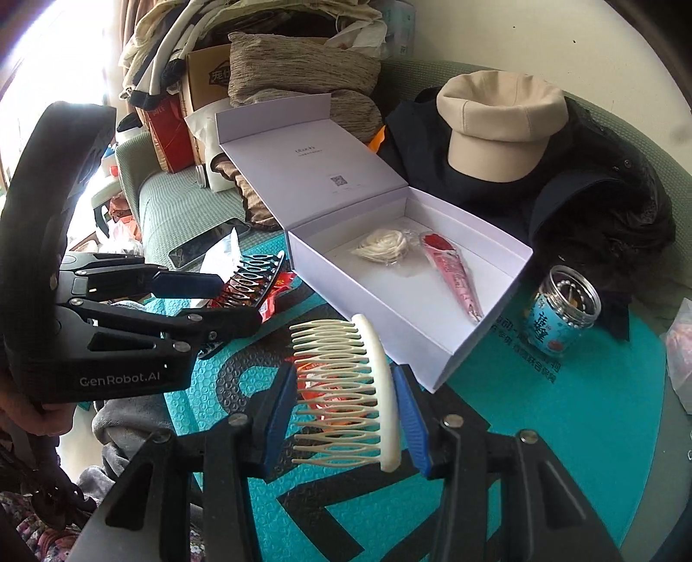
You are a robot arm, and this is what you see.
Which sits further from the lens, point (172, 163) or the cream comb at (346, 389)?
It would be point (172, 163).

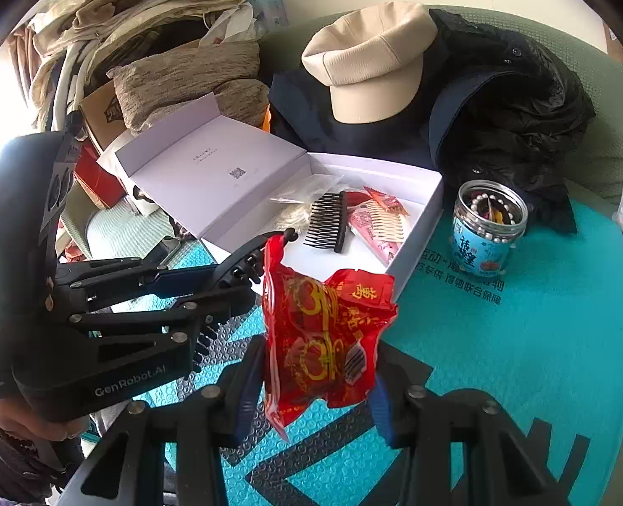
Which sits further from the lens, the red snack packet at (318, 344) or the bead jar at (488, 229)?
It would be the bead jar.

